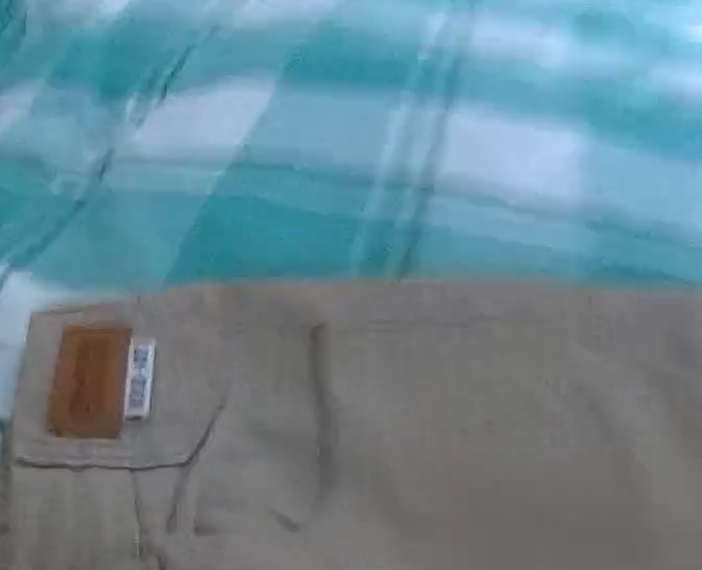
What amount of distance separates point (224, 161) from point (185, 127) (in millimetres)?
46

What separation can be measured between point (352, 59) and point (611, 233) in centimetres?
20.4

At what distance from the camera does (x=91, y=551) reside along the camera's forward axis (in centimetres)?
15.3

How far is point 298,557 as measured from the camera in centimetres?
16.5

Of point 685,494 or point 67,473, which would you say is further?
point 685,494

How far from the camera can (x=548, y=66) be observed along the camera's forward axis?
42.6 centimetres

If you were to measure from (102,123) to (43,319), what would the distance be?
18.5 centimetres

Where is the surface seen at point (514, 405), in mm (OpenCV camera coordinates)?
(59, 42, 225)

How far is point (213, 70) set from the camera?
0.396 meters

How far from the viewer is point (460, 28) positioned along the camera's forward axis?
0.462m

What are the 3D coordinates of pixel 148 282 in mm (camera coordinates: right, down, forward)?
(-86, -3, 268)

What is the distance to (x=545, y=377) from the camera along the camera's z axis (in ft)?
0.772

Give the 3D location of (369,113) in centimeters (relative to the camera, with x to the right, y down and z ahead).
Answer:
(1.0, -9.8, 36.0)

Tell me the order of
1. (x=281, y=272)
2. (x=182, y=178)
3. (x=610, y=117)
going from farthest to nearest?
(x=610, y=117), (x=182, y=178), (x=281, y=272)

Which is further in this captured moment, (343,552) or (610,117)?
(610,117)

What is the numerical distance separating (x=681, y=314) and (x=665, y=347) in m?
0.024

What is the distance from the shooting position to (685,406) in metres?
0.228

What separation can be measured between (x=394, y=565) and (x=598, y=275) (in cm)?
17.3

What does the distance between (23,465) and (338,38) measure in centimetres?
35.3

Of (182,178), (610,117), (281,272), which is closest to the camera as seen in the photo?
(281,272)

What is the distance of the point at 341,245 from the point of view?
28.6 centimetres

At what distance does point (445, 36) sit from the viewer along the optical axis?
446mm

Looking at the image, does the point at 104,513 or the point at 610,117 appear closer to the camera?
the point at 104,513
